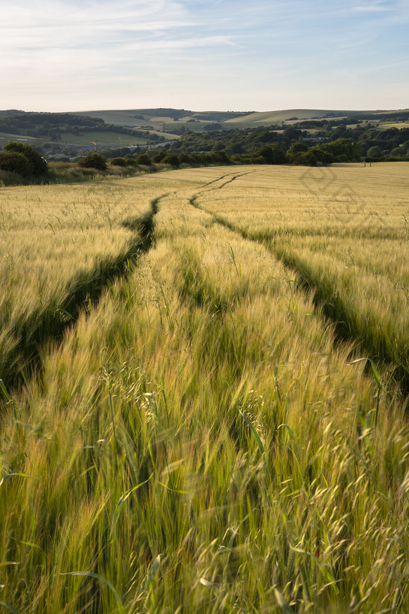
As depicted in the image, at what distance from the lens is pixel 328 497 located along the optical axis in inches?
38.6

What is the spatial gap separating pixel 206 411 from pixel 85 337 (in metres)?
0.97

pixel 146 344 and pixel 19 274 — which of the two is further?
pixel 19 274

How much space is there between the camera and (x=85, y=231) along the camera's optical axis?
665 cm

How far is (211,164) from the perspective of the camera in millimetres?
69728

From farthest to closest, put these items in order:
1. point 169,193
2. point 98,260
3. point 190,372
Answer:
point 169,193 → point 98,260 → point 190,372

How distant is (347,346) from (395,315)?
1.62ft

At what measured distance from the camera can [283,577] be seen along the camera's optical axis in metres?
0.81

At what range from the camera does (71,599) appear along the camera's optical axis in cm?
73

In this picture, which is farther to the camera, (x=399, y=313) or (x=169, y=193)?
(x=169, y=193)

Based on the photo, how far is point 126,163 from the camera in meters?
53.0

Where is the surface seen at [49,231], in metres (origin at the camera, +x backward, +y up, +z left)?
(-6.56, 1.34, 2.74)

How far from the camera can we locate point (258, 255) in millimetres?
4826

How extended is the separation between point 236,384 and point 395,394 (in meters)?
0.66

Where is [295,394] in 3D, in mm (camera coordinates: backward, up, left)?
(-1426, -335, -348)

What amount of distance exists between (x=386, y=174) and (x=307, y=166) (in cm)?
2122

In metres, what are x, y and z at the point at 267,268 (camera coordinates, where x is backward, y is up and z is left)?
(-3.98, 0.42, -0.68)

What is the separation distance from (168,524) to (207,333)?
1.42 metres

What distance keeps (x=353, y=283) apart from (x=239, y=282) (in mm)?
1073

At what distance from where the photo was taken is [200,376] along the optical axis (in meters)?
1.55

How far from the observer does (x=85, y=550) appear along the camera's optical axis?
840 millimetres

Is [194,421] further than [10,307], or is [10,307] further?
[10,307]

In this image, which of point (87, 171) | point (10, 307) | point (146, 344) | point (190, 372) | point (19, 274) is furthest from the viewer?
point (87, 171)
